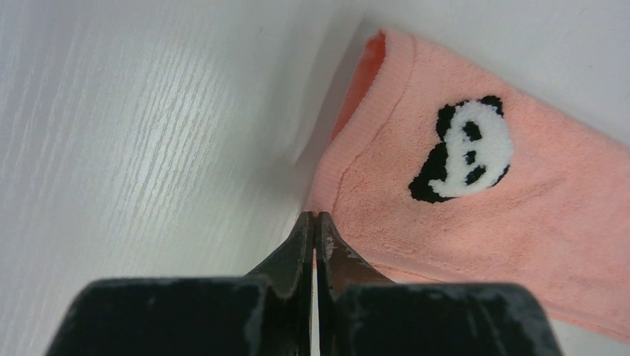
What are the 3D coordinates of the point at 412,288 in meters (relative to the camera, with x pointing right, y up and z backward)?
(0.010, -0.011, -0.033)

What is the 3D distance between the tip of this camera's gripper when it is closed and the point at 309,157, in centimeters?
3.4

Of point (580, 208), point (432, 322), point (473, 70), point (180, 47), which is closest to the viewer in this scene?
point (432, 322)

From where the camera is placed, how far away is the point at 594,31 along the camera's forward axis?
18.4cm

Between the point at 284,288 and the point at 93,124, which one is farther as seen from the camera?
the point at 93,124

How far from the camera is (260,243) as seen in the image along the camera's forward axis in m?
0.174

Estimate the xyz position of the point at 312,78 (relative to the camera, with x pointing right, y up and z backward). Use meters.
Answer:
(-0.004, 0.049, -0.156)

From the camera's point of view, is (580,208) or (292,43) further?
(580,208)

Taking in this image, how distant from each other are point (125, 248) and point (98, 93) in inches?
2.92

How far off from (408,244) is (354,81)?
0.094 m

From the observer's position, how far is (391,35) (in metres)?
0.148

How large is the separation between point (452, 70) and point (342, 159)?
0.072m

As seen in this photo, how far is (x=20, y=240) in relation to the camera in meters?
0.146

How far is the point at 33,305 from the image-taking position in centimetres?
15.6

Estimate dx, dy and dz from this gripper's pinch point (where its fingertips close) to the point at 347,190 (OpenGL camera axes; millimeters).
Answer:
(16, 12, -14)

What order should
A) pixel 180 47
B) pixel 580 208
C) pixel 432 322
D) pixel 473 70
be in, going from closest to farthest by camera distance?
pixel 432 322 < pixel 180 47 < pixel 473 70 < pixel 580 208

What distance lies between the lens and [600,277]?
9.10 inches

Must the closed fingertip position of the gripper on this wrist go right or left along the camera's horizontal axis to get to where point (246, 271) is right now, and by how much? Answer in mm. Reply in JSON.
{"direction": "left", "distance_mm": 39}

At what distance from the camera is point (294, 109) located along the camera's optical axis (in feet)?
0.518

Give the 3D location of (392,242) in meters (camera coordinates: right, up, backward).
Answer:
(0.040, -0.035, -0.177)

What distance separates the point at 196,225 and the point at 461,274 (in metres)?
0.157

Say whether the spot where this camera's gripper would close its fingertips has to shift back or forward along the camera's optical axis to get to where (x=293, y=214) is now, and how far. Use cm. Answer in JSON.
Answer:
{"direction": "forward", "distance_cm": 2.4}

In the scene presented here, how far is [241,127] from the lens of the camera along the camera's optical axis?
0.507ft

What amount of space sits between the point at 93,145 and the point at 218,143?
0.054 metres

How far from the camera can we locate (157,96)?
0.468 feet

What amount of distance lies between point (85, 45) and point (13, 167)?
0.062 metres

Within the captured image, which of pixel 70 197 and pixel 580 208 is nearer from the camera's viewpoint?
pixel 70 197
